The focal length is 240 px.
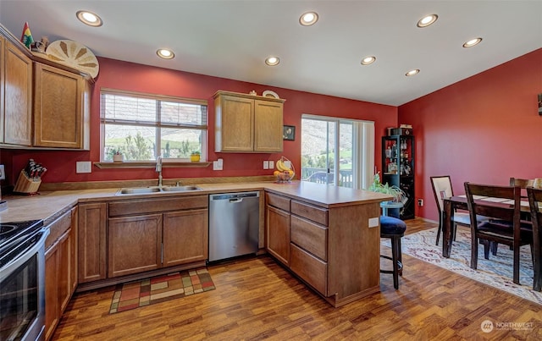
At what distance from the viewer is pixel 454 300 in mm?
2105

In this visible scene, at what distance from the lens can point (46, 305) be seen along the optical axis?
58.4 inches

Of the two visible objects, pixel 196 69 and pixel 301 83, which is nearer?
pixel 196 69

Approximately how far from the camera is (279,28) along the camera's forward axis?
8.11 feet

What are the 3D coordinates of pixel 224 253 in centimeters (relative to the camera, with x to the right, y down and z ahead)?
(-54, 96, 280)

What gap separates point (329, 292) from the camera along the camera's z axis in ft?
6.45

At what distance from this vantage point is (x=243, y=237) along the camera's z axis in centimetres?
289

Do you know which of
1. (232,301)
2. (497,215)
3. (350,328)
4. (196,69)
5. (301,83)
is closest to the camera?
(350,328)

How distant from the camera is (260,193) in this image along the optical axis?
295 cm

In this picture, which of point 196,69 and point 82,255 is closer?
point 82,255

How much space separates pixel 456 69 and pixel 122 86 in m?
4.83

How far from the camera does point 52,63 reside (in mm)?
2139

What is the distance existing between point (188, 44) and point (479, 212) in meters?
3.68

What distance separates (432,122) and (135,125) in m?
5.09

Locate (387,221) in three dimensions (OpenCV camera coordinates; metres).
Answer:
(1.13, 0.49, 2.35)

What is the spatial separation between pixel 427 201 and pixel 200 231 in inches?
174

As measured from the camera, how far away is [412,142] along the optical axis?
16.4 ft

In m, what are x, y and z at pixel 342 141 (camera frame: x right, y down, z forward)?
(1.36, -0.55, 4.61)

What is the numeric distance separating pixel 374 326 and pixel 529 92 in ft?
13.4

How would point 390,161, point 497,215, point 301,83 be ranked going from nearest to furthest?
point 497,215
point 301,83
point 390,161

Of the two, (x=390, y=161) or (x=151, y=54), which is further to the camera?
(x=390, y=161)

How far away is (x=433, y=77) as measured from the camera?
158 inches

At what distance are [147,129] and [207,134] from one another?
0.73m
